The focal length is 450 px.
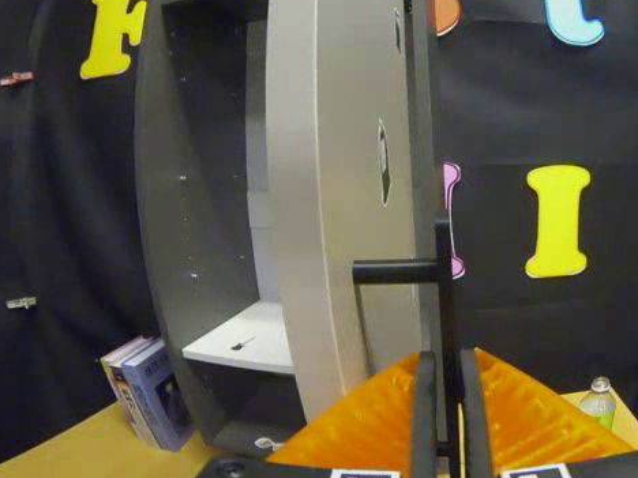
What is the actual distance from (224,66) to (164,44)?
156 mm

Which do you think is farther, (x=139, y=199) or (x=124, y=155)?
(x=124, y=155)

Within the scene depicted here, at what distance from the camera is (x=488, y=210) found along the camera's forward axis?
0.869 metres

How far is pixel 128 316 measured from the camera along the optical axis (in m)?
1.000

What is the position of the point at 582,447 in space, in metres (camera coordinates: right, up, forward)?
(0.050, -0.055, 0.074)

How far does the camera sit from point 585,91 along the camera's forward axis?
2.494 feet

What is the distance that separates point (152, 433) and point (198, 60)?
0.747 metres

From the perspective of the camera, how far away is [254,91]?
74.1cm

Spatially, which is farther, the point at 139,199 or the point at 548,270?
the point at 548,270

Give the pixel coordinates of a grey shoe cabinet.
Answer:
(194, 200)

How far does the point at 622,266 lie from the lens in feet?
2.708

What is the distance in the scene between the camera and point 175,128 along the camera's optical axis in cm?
56.8

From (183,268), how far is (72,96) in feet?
2.217

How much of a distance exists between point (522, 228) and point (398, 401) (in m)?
0.850

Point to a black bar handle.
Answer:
(446,296)

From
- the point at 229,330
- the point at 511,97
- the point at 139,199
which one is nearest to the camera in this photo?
the point at 139,199

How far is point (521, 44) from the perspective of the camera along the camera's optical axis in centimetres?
76.9

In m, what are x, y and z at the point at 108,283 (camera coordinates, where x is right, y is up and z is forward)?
(-0.513, -0.142, 0.994)

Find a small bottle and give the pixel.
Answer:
(599, 396)

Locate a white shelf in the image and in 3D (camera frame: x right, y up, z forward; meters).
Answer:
[247, 337], at (-0.109, -0.163, 0.633)

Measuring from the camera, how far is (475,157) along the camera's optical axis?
85.0 centimetres
